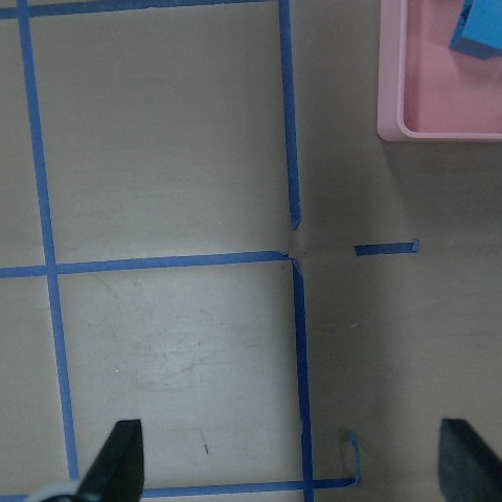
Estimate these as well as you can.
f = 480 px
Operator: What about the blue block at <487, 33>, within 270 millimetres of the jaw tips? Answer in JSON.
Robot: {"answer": false}
